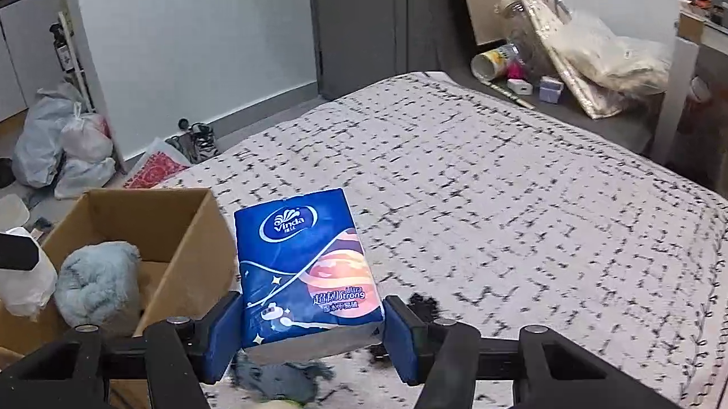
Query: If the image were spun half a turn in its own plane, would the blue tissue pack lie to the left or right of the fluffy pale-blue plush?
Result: Left.
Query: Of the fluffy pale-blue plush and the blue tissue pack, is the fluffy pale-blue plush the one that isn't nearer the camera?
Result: Yes.
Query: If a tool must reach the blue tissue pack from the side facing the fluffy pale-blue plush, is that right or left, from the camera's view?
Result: Left.
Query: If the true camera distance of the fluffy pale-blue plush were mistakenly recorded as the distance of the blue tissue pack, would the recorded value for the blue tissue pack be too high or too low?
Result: Too high.
